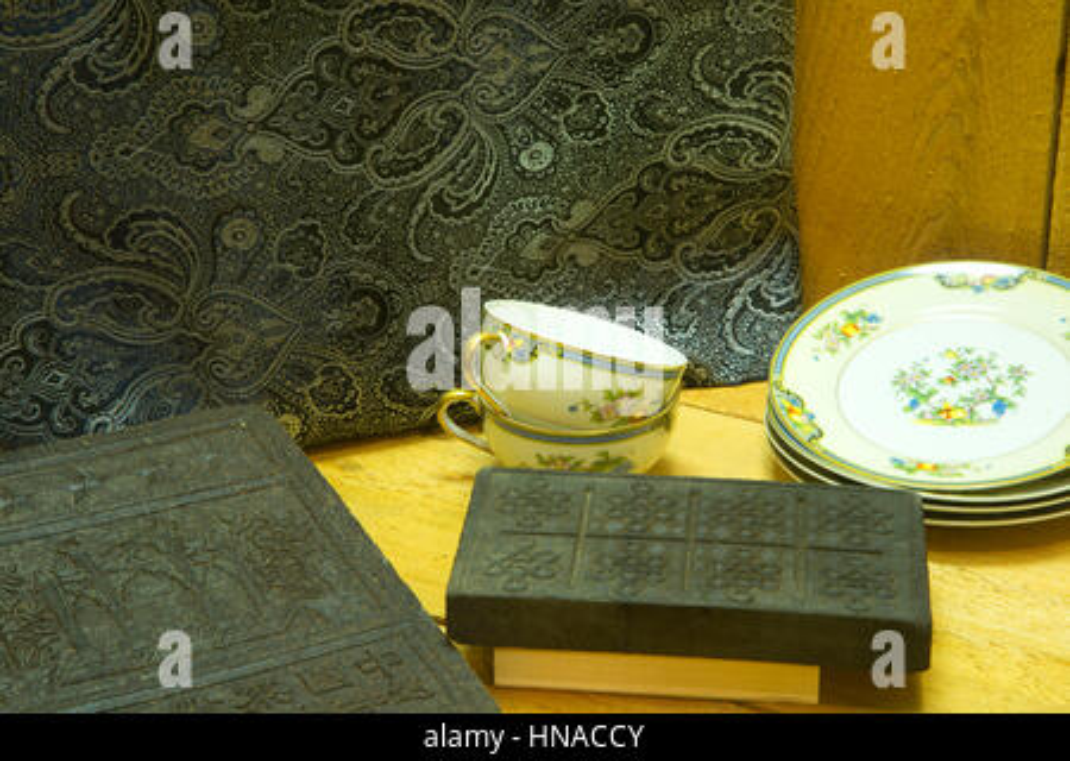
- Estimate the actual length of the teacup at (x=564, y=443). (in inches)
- 4.0 inches
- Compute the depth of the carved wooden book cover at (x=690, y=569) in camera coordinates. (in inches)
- 36.4 inches
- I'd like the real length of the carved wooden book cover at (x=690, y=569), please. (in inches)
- 7.5 inches
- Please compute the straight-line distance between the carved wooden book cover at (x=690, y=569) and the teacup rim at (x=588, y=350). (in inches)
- 5.3 inches
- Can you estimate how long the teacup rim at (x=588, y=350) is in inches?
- 3.9 inches
